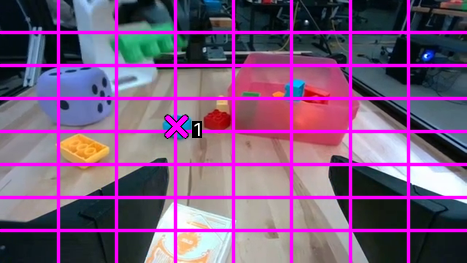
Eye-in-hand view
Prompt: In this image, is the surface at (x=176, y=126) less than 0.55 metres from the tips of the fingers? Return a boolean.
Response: True

